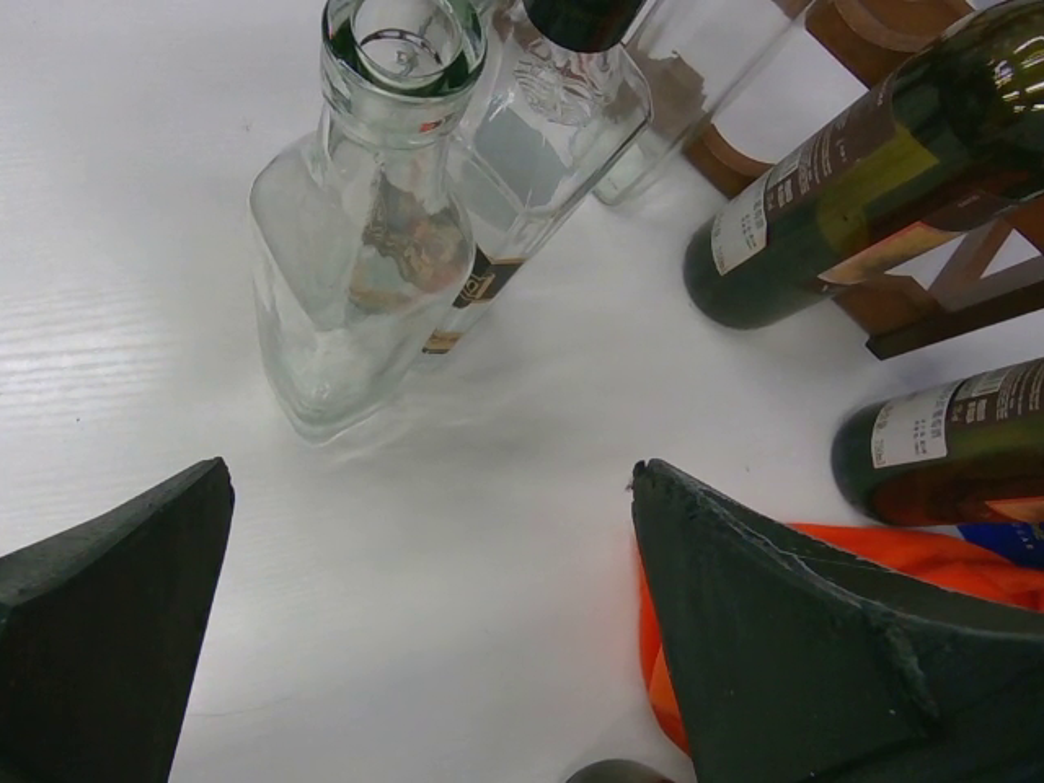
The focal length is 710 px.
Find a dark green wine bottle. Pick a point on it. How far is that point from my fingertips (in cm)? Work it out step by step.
Where the fingertips would meet: pixel (429, 473), depth ≈ 15.0 cm
Dark green wine bottle: pixel (995, 118), depth ≈ 25.0 cm
Ahead = object depth - fingertip depth = 25.0 - 15.0 = 10.0 cm
Right of the fingertips ≈ 20.1 cm
Down from the fingertips ≈ -11.5 cm
Straight-line distance = sqrt(ahead^2 + right^2 + down^2) = sqrt(10.0^2 + 20.1^2 + (-11.5)^2) = 25.2 cm
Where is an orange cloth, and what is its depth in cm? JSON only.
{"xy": [951, 563], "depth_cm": 38.5}
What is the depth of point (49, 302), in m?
0.350
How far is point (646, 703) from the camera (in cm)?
36.5
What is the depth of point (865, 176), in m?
0.294
